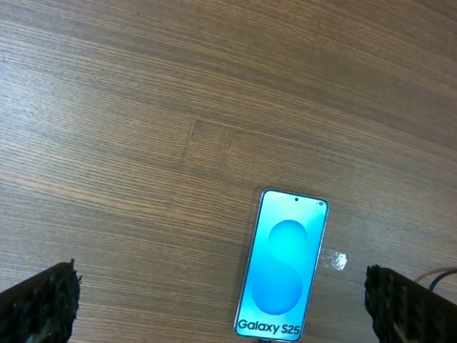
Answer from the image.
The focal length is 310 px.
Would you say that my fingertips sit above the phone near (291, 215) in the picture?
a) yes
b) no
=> b)
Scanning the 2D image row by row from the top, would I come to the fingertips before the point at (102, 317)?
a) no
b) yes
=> b)
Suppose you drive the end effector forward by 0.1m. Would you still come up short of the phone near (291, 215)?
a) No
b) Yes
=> b)
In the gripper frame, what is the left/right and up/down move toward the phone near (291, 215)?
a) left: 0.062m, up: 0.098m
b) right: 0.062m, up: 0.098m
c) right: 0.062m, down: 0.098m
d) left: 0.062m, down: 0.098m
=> c)
